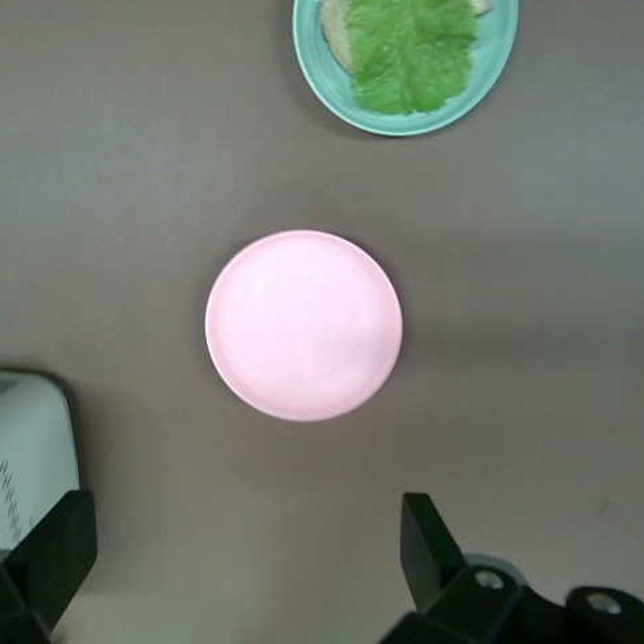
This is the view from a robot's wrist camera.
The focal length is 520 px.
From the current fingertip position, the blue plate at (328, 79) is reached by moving 2 inches right, 10 inches up and 14 inches forward.
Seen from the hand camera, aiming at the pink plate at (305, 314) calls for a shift up.
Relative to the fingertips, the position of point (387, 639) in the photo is lower.
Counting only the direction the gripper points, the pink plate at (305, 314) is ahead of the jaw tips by 15 inches.
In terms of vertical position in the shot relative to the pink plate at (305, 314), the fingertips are further down.
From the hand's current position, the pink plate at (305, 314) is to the right.
